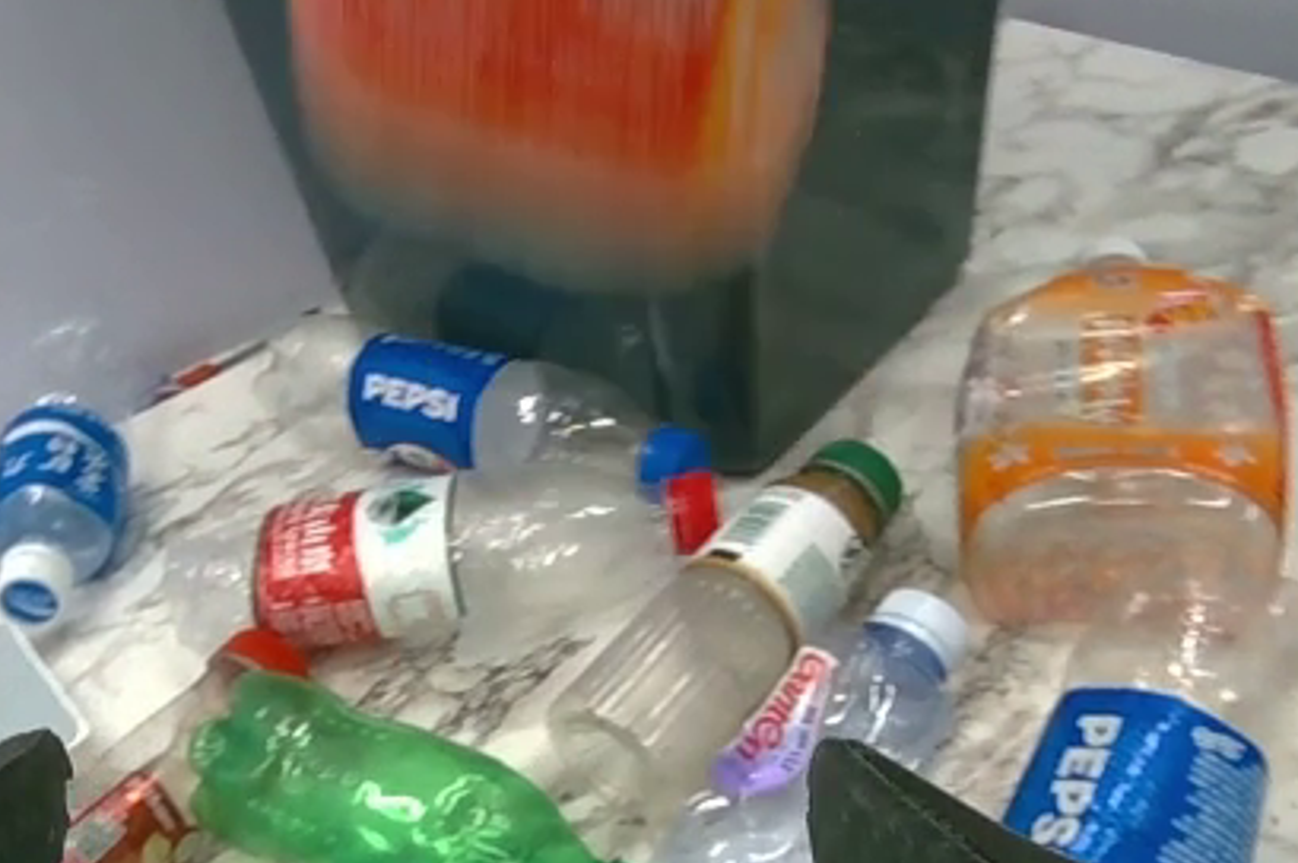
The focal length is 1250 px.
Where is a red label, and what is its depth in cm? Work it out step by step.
Pixel: (309, 569)
Edge pixels: (300, 503), (320, 644)
Size in pixels = sqrt((320 - 300)^2 + (644 - 503)^2) = 142 px
True size: about 5.9 cm
Depth = focal length * true size / size in pixels = 1250 * 5.9 / 142 = 51.9 cm
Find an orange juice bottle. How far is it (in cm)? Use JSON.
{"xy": [1121, 420], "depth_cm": 42.3}
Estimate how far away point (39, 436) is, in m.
0.581
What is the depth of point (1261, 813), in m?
0.349
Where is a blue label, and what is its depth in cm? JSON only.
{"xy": [1140, 785], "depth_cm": 34.1}
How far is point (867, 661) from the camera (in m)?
0.404
